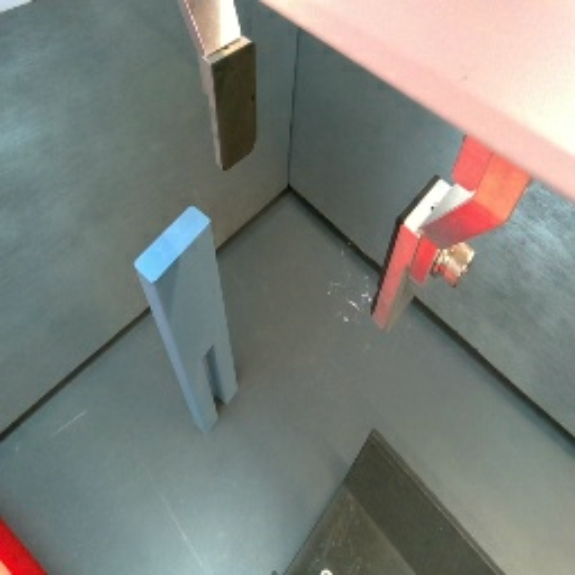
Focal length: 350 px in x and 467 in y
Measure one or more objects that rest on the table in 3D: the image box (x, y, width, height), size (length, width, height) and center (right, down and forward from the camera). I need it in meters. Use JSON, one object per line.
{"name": "blue slotted block", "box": [135, 207, 103, 224], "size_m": [0.040, 0.031, 0.150], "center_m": [-0.060, 0.030, 0.235]}

